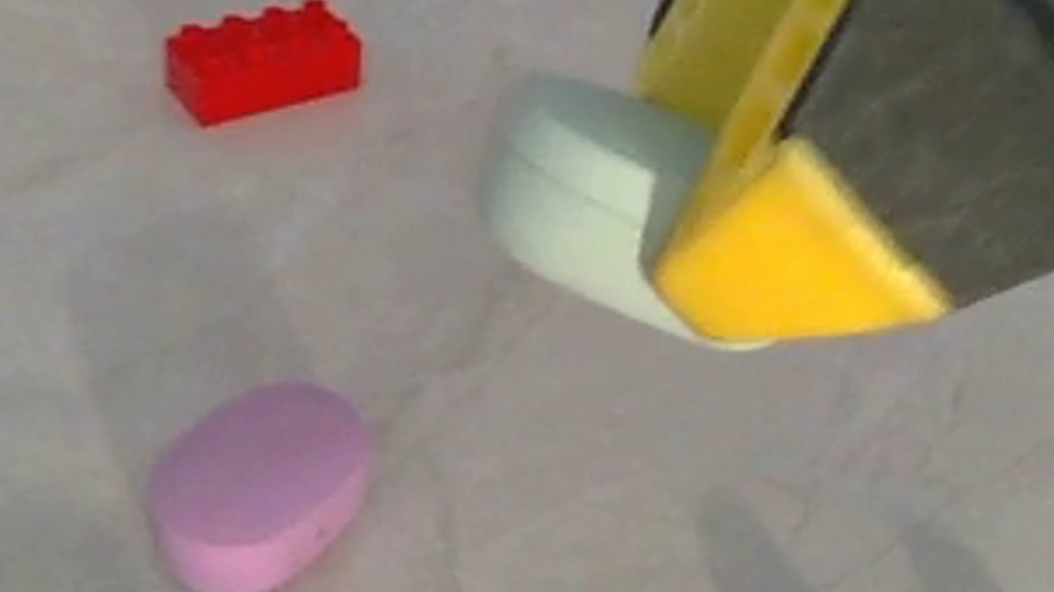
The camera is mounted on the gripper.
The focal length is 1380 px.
**Is the red block at pixel (250, 64) more than 10 millimetres wide from edge to edge?**
yes

**In this wrist photo, which way must the red block at pixel (250, 64) be shifted sideways to sit at the horizontal centre?**
right

